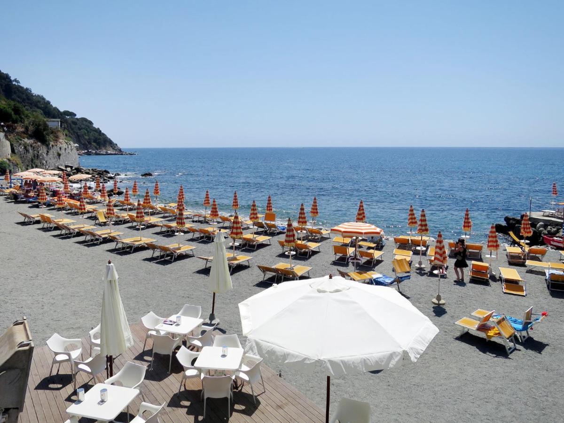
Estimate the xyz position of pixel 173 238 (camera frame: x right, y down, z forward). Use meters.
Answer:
(-5.54, 1.38, 19.17)

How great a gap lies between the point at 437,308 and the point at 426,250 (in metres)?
6.63

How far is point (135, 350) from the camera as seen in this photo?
7664mm

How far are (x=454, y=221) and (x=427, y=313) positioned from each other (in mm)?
25510

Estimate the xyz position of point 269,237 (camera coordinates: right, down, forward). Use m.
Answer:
(-0.63, 1.27, 18.30)

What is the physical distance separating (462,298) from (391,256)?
4815mm

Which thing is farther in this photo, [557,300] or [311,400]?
[557,300]

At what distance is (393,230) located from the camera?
28156 mm

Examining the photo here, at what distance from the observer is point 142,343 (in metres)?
7.96

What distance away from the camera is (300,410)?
595 cm

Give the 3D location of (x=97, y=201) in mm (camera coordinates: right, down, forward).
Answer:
(-14587, -801, 29828)

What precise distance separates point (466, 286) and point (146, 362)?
10.4 meters

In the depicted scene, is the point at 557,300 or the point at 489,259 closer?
the point at 557,300

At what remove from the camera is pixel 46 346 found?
7973 mm

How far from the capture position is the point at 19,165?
48125 millimetres

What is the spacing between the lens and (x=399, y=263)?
12.8 metres

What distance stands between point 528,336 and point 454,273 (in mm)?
5048

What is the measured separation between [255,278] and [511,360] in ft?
26.0

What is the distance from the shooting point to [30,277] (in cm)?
1262

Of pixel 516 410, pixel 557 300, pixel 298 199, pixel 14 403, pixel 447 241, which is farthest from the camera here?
pixel 298 199

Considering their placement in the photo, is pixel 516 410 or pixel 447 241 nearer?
pixel 516 410

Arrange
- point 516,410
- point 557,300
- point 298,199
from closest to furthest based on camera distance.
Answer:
point 516,410, point 557,300, point 298,199

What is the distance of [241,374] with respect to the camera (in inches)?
247
